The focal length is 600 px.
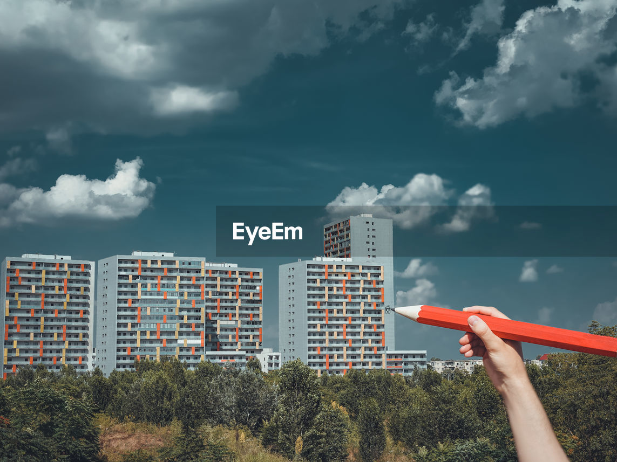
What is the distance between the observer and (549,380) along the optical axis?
54.5 metres

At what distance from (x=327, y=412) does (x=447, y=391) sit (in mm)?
12983

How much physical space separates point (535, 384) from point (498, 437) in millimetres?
14585

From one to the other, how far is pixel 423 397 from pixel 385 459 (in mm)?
8224

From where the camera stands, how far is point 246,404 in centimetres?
6206

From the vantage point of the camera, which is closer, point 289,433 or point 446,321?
point 446,321

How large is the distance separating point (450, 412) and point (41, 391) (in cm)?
3214

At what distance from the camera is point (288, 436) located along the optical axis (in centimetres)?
4275

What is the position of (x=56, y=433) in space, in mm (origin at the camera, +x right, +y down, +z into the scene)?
(-15422, 12427, 37258)

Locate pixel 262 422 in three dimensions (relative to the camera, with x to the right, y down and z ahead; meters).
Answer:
(-4.63, 19.41, 61.09)

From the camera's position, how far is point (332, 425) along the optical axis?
4513 centimetres

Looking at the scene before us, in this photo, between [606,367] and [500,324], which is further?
[606,367]

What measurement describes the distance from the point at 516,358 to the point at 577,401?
39.7 m

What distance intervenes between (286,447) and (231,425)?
1869 centimetres

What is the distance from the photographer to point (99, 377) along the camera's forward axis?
238 feet

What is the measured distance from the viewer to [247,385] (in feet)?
207

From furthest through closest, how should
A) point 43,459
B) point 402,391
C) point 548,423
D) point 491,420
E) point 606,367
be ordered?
point 402,391 → point 491,420 → point 606,367 → point 43,459 → point 548,423

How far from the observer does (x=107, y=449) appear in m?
49.7

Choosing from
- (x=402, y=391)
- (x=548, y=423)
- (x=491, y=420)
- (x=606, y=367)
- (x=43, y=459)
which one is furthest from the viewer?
(x=402, y=391)

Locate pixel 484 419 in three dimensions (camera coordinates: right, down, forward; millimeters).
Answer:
(15911, 17083, 54308)

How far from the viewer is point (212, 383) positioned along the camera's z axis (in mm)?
67895

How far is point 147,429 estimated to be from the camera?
57.5 m

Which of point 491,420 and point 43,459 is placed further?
point 491,420
